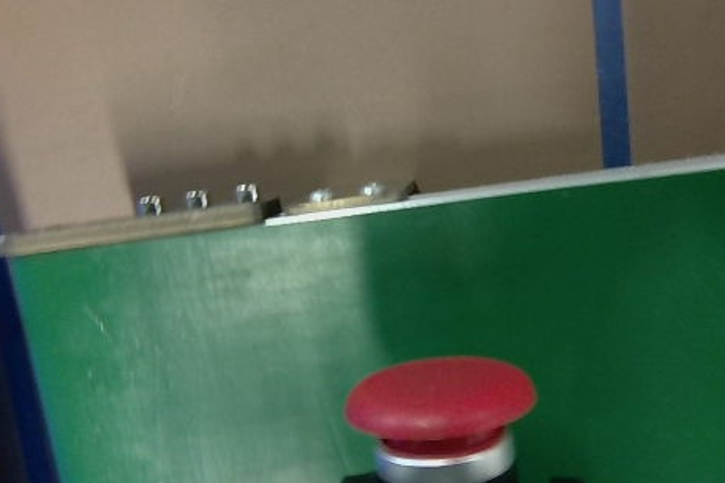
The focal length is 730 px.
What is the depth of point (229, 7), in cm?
26.3
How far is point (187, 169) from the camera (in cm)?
27.4
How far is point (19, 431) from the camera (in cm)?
29.8
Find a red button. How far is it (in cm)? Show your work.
Position in the image: (447, 404)
Edges: (346, 406), (531, 406)
Apparent size = 531 − 346 = 185 px
Real size ≈ 3.9 cm
Distance from the camera = focal length × real size / apparent size = 730 × 3.9 / 185 = 15.4 cm
